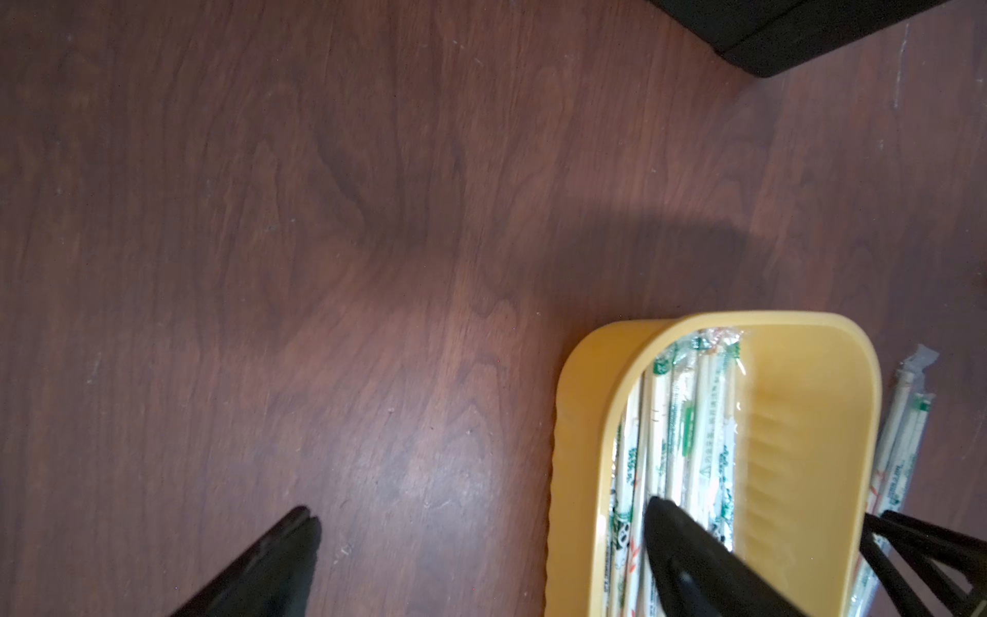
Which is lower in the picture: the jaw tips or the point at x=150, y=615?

the point at x=150, y=615

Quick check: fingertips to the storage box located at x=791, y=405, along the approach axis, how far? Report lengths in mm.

100 millimetres

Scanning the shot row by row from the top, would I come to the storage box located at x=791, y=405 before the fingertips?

yes

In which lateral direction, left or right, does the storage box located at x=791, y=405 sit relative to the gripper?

right

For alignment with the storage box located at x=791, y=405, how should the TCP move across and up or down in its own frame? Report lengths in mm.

right: 183 millimetres / down: 52 millimetres

